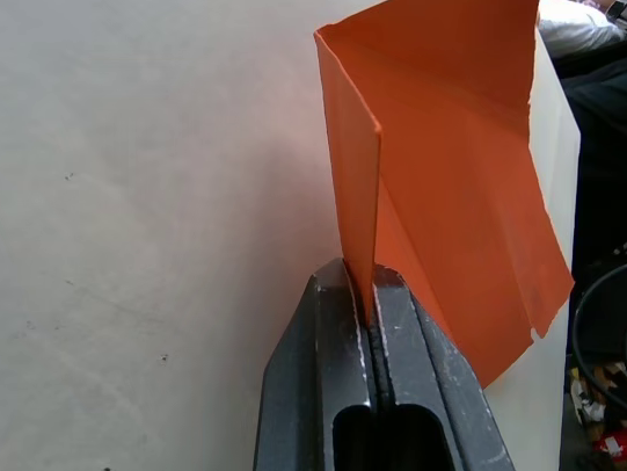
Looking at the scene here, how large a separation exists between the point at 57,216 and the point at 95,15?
0.152 ft

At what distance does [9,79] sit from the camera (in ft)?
0.26

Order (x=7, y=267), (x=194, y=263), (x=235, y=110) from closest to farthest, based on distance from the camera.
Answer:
(x=7, y=267) < (x=194, y=263) < (x=235, y=110)

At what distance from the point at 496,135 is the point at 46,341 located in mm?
148

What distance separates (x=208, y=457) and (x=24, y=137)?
65 mm

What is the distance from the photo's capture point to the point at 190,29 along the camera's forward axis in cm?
11.5

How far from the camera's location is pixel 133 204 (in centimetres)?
8.9

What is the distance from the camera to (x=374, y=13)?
0.12 meters

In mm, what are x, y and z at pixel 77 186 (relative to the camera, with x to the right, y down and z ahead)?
(-42, -9, 81)

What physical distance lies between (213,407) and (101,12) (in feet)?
0.28

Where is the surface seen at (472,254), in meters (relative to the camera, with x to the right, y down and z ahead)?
(0.049, 0.006, 0.141)

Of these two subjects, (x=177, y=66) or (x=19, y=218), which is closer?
(x=19, y=218)

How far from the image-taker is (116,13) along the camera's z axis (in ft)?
0.33

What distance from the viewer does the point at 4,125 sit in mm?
75

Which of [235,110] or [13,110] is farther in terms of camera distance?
[235,110]

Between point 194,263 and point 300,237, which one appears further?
point 300,237

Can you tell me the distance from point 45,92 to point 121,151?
16 mm

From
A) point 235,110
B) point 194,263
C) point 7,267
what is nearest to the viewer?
point 7,267

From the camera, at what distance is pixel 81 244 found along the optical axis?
79 millimetres

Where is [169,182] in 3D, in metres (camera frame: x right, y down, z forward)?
(-0.030, -0.011, 0.096)

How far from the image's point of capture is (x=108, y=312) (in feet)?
0.26

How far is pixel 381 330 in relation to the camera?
0.07 m
